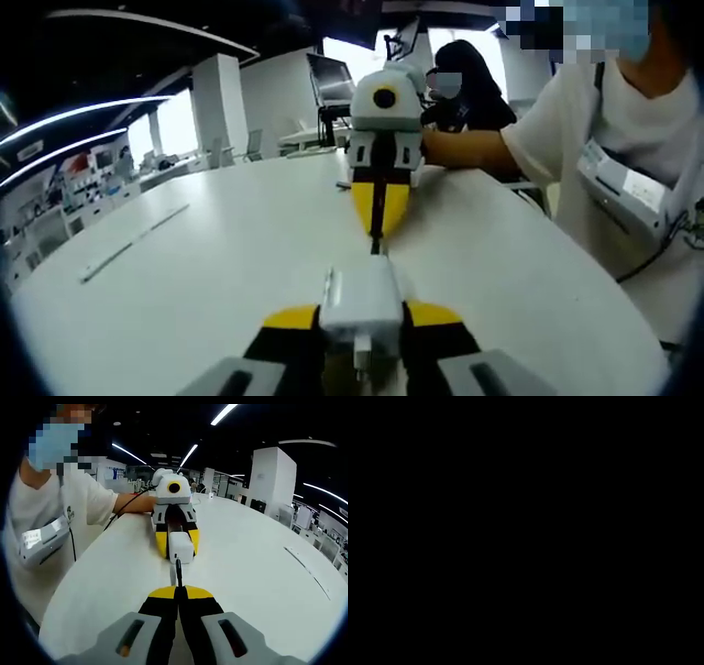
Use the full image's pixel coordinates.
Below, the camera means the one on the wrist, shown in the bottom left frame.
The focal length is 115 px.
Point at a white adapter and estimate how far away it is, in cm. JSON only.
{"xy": [180, 548], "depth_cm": 17.2}
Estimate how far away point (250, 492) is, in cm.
282.1
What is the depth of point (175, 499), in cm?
24.6
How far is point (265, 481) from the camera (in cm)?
211.0
